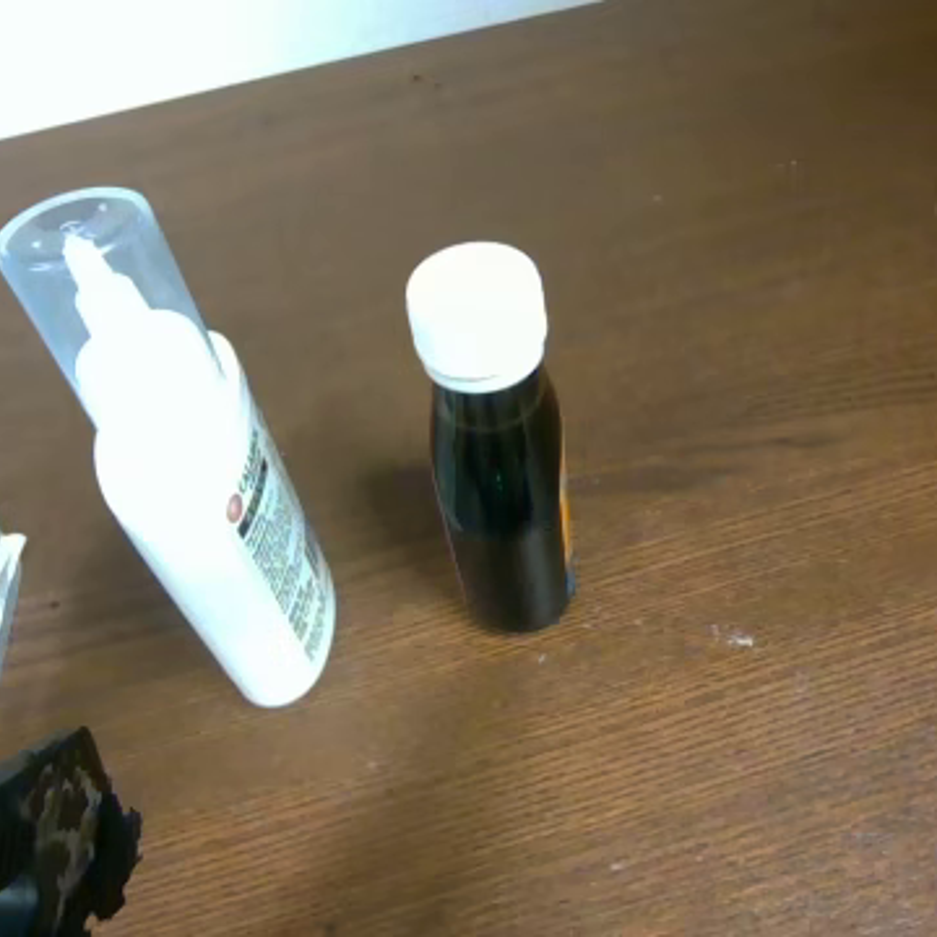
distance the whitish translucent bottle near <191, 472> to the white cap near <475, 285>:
7 cm.
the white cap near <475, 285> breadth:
3 cm.
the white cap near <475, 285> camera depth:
18 cm.
